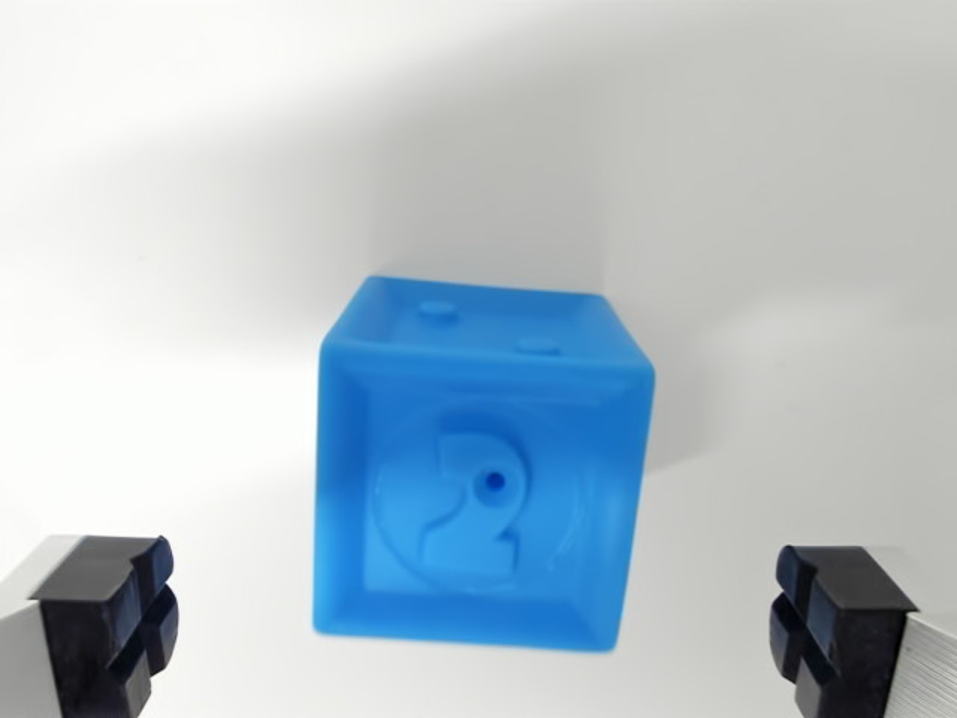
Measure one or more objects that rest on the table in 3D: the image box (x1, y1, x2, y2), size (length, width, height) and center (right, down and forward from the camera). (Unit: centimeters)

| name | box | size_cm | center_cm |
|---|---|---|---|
| blue toy block | [314, 277, 653, 651] | [5.4, 5.2, 5.3] | [0.1, 1.6, 15.0] |

